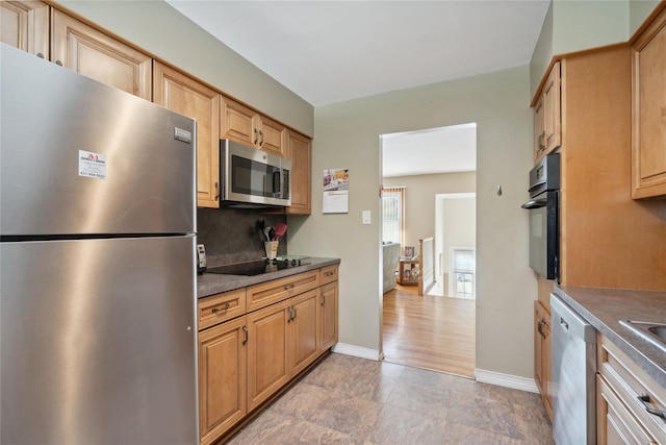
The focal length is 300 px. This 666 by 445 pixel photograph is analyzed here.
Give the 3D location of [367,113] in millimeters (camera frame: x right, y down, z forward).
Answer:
(322, -1008, 2805)

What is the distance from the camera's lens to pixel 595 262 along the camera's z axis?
1.52 metres

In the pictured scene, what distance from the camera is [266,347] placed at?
6.40 feet

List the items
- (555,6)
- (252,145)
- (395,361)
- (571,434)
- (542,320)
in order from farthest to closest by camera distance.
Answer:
(395,361) → (252,145) → (542,320) → (555,6) → (571,434)

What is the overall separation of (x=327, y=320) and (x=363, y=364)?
19.2 inches

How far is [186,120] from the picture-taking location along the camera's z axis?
1.20 meters

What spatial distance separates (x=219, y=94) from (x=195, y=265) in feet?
4.13

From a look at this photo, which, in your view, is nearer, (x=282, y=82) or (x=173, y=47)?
(x=173, y=47)

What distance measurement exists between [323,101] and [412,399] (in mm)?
2603

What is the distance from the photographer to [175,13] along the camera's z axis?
1.67 metres

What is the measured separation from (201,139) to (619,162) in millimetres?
2244

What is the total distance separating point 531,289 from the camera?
7.23 ft

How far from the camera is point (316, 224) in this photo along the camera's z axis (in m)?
3.00

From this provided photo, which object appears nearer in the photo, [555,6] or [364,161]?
[555,6]

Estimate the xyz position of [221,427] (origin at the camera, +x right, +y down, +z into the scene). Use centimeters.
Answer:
(-58, 107, 159)

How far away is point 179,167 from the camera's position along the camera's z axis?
3.80 feet

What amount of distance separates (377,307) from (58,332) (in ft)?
7.47

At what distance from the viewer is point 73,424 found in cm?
85

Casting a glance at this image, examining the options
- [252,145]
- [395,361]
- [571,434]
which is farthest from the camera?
[395,361]

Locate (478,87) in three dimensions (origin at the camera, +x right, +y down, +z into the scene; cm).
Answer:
(114, -106, 238)

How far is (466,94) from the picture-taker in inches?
95.7

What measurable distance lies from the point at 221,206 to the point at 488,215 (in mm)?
2011
